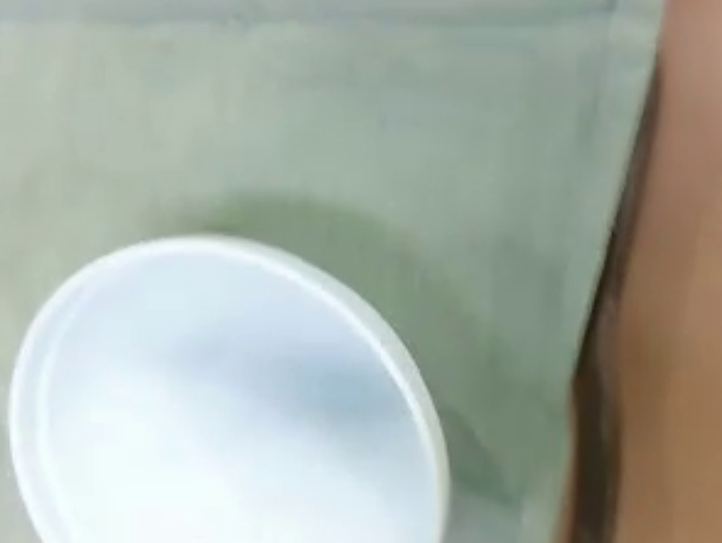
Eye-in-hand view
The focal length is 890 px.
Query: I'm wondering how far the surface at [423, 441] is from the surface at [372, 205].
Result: about 0.071 metres
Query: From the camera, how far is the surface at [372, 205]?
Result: about 0.232 metres
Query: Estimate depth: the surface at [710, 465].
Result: about 0.222 metres
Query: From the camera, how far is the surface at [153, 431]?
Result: about 0.214 metres
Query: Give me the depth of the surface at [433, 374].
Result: about 0.236 metres
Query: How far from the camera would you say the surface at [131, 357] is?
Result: about 0.209 metres
